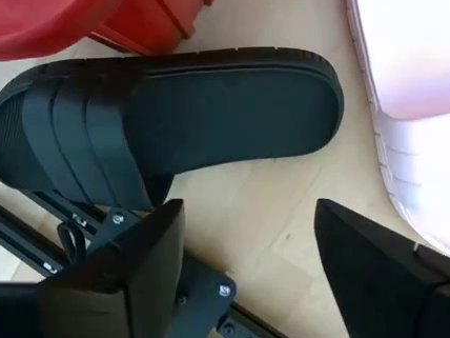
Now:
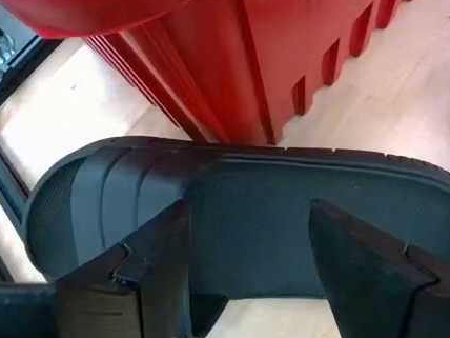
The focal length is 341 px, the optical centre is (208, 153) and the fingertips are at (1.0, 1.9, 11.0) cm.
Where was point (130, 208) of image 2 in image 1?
[82, 132]
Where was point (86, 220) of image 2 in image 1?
[45, 147]
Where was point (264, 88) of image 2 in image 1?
[171, 10]
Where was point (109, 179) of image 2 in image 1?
[56, 109]
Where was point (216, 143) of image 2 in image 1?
[137, 57]
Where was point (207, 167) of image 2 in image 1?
[137, 89]
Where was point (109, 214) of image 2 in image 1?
[65, 139]
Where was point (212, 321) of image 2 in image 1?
[165, 193]
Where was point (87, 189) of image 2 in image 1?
[37, 120]
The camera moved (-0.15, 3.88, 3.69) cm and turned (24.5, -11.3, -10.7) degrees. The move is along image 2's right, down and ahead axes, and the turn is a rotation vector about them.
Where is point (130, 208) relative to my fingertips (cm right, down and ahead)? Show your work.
Same point in image 1: (82, 132)
Lens distortion: small
Without the rotation = (82, 132) rotated by (-24.5, 11.3, 10.7) degrees = (142, 263)
Disparity in y = 263 - 208 = 55 px
Pixels from centre = 263 - 153 = 110 px
Depth = (focal length · move down - pixels from centre · move ahead) / disparity = (341 · 3.88 - 110 · 3.69) / 55 = (1323.08 - 405.9) / 55 = 917.18 / 55 = 16.7 cm
Right of the camera = (x - centre x) · depth / focal length = (130 - 208) · 16.7 / 341 = -3.8 cm
Down from the camera = (y - centre y) · depth / focal length = (208 - 153) · 16.7 / 341 = 2.7 cm
From the fingertips = (right, down, depth) - fingertips = (-3.8, 2.7, 16.7) - (1.0, 1.9, 11.0) = (-4.8, 0.8, 5.7) cm
Would the fingertips close on that exact spot? no
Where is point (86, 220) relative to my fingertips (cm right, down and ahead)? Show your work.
Same point in image 1: (45, 147)
Lens distortion: small
Without the rotation = (45, 147) rotated by (-24.5, 11.3, 10.7) degrees = (104, 270)
Disparity in y = 270 - 220 = 50 px
Pixels from centre = 270 - 153 = 117 px
Depth = (focal length · move down - pixels from centre · move ahead) / disparity = (341 · 3.88 - 117 · 3.69) / 50 = (1323.08 - 431.73) / 50 = 891.35 / 50 = 17.8 cm
Right of the camera = (x - centre x) · depth / focal length = (86 - 208) · 17.8 / 341 = -6.4 cm
Down from the camera = (y - centre y) · depth / focal length = (220 - 153) · 17.8 / 341 = 3.5 cm
From the fingertips = (right, down, depth) - fingertips = (-6.4, 3.5, 17.8) - (1.0, 1.9, 11.0) = (-7.4, 1.6, 6.8) cm
Would the fingertips close on that exact spot? no
